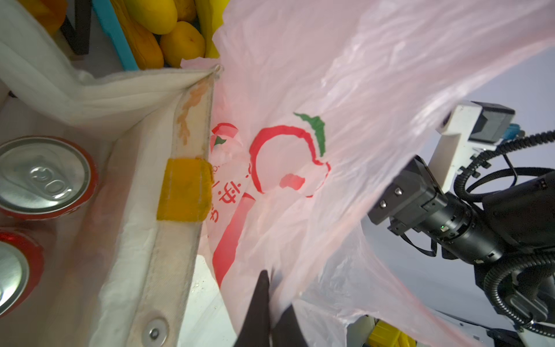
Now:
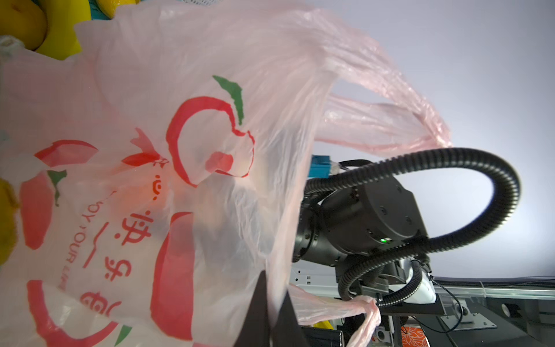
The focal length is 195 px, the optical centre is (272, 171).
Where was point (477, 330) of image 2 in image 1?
out of view
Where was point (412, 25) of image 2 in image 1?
out of view
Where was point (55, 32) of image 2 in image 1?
[211, 54]
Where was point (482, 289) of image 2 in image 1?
out of view
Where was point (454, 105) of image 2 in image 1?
out of view
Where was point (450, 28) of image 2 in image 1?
out of view
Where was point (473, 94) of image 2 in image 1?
out of view
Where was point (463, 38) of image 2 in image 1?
out of view
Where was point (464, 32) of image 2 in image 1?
out of view
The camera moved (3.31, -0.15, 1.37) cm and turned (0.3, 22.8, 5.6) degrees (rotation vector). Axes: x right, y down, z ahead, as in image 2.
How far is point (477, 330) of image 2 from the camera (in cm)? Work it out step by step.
In image 1: out of view, so can't triangulate
Depth ≈ 57.8 cm
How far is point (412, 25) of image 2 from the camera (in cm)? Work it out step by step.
In image 1: out of view, so can't triangulate
Depth ≈ 53.9 cm
